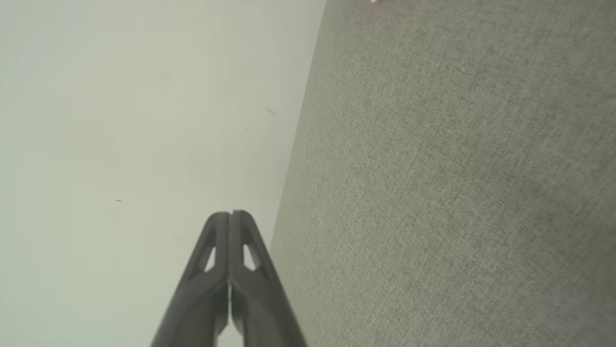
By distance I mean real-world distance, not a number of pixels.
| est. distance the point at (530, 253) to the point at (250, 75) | 505 millimeters |
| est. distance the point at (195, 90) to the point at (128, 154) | 153 millimeters |
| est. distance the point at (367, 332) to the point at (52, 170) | 538 millimeters |
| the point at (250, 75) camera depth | 594 millimeters |
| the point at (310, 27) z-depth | 586 millimeters |
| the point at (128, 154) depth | 588 millimeters |
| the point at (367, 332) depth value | 249 millimeters |
